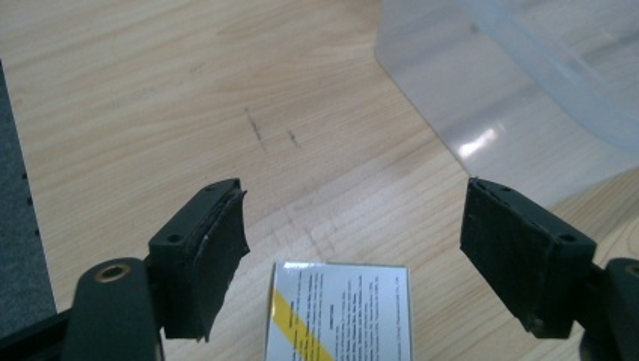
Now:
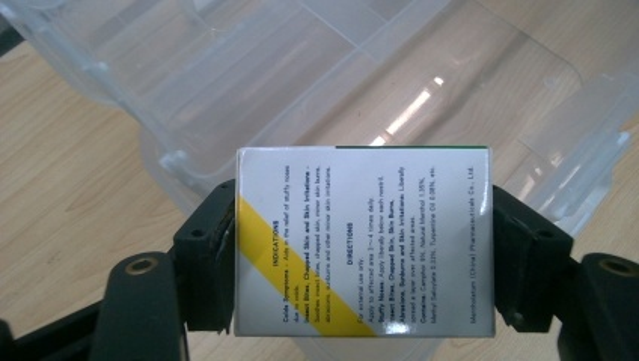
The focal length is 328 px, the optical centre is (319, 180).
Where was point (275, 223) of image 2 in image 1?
moved
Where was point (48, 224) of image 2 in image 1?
[197, 41]
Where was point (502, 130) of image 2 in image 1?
out of view
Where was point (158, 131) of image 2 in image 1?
out of view
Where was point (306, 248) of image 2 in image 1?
moved
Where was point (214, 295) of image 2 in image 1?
on the gripper
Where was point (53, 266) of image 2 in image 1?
[193, 76]
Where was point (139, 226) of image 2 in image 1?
[288, 61]
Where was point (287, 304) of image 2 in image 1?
moved
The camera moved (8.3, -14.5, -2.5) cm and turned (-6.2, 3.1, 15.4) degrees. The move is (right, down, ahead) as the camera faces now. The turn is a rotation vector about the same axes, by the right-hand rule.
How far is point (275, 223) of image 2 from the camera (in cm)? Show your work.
Match in image 1: it moved, so can't triangulate
Depth ~ 8.2 cm
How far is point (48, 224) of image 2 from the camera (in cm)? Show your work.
Match in image 1: (197, 41)
Lens distortion: small
Without the rotation = (197, 41) rotated by (6.2, -3.1, -15.4) degrees = (130, 37)
Shift in y = 37 - 224 = -187 px
Pixels from centre = 37 - 180 = -143 px
Depth = (focal length * move down - pixels from centre * move ahead) / shift = (328 * (-14.5) - (-143) * (-2.5)) / (-187) = (-4756 - 357.5) / (-187) = -5113.5 / (-187) = 27.3 cm
